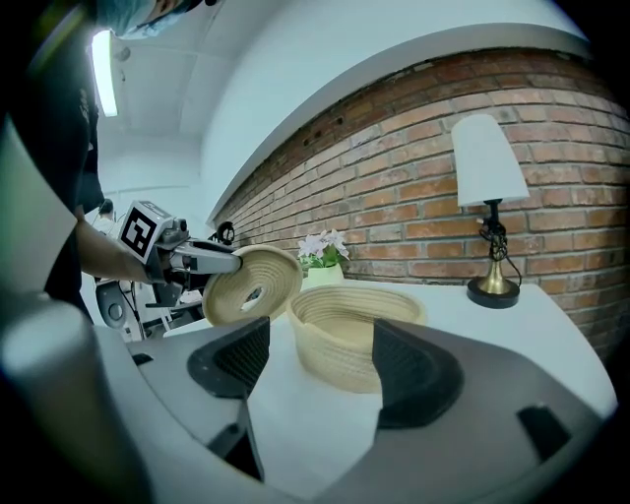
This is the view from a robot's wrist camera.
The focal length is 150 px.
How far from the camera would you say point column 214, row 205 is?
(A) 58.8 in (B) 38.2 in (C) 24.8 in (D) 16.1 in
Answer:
A
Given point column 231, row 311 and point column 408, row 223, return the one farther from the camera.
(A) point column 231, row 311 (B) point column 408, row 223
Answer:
B
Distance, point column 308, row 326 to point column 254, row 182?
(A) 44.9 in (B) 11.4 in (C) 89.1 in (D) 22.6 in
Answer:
A
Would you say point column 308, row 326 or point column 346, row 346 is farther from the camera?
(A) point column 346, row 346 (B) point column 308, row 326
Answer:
B
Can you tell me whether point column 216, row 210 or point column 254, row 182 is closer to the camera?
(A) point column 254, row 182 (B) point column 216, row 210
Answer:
A
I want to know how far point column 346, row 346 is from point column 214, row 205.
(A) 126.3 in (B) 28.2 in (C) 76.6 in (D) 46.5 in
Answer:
C
